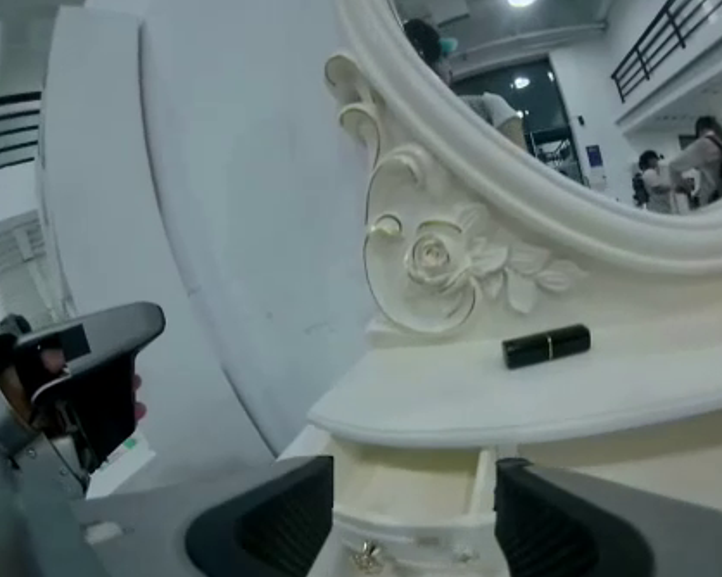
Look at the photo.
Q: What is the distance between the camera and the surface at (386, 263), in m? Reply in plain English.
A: That's 0.280 m.
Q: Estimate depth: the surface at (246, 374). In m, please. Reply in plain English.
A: 0.584 m.
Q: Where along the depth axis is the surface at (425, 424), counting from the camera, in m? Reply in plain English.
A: Maybe 0.157 m.
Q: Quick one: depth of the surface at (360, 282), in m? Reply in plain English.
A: It's about 0.352 m away.
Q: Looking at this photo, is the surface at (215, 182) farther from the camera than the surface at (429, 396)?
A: yes
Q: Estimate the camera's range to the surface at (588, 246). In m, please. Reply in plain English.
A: That's 0.166 m.
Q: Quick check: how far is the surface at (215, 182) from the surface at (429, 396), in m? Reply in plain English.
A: I'd say 0.493 m.
